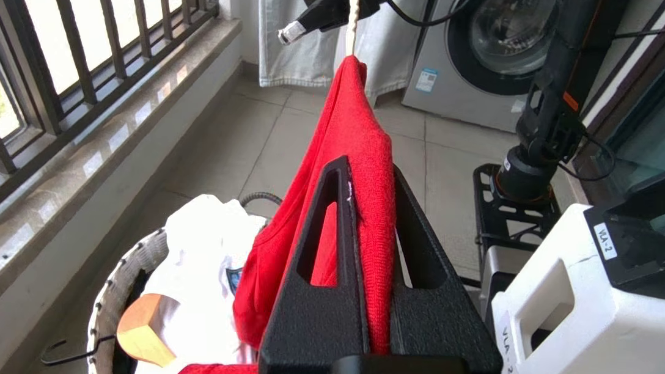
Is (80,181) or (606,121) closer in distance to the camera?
(80,181)

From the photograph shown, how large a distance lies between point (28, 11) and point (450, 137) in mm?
1394

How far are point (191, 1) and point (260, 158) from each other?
0.57 meters

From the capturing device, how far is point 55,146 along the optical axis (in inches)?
32.24

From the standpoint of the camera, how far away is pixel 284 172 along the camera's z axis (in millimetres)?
1337

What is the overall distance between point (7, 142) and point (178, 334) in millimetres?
584

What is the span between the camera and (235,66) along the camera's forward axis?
5.163ft

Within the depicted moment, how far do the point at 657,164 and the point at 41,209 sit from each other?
197.0cm

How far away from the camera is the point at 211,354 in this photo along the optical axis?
566 millimetres

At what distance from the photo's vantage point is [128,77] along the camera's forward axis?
1.02 metres

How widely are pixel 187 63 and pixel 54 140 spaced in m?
0.52

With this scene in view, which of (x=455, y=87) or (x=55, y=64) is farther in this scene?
(x=455, y=87)

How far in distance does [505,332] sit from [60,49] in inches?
40.47

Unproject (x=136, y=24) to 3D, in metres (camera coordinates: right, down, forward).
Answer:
(-0.530, -0.441, 1.054)

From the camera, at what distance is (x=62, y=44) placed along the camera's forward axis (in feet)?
2.80

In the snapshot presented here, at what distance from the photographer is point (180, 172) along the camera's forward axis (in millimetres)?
1255

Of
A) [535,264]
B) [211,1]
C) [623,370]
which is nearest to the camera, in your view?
[623,370]

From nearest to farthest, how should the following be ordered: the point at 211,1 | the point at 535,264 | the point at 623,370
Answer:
the point at 623,370 → the point at 535,264 → the point at 211,1

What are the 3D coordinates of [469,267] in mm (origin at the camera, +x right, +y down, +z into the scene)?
(409, 240, 1190)

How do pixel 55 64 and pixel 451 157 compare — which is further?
pixel 451 157

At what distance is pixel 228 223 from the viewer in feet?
2.32

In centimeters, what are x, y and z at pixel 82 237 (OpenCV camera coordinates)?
(-56.0, 11.3, 87.5)

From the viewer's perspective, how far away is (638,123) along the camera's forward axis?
1.52 m
